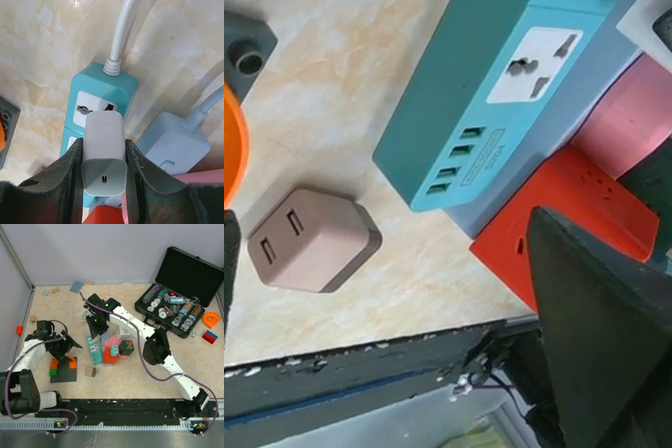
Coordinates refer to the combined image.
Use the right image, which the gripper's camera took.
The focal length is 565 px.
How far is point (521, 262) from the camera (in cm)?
26.0
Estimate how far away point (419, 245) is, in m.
0.346
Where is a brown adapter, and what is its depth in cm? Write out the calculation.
Pixel: (310, 241)
Endpoints: (268, 286), (353, 200)
Apparent size = √((353 − 268)² + (286 − 200)²) = 121 px
True size ≈ 5.2 cm
Distance from the camera = focal length × true size ÷ apparent size = 565 × 5.2 ÷ 121 = 24.3 cm
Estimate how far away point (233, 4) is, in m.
0.162
